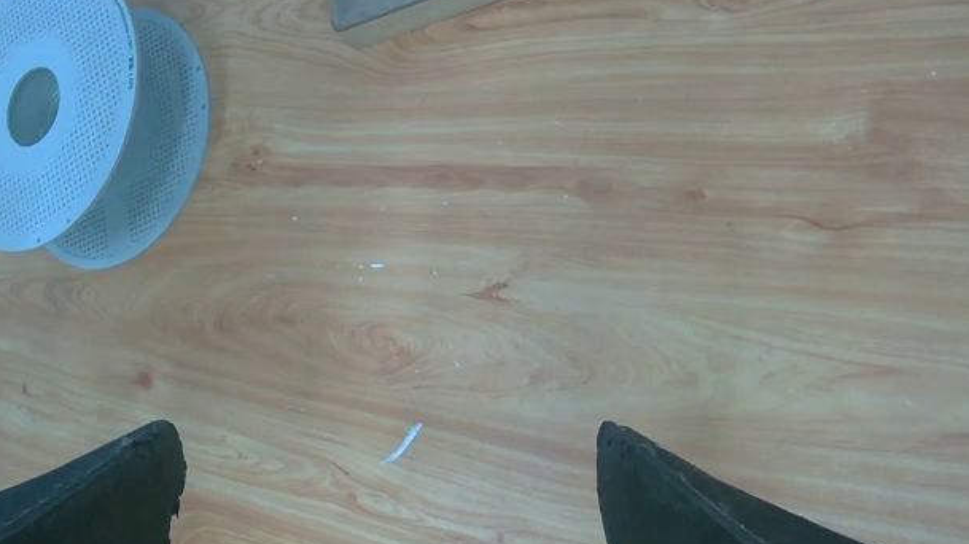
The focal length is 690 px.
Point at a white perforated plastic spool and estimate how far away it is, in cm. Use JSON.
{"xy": [140, 202], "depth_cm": 48.5}
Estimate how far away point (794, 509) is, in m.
0.30
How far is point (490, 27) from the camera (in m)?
0.38
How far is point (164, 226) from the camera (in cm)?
48.1
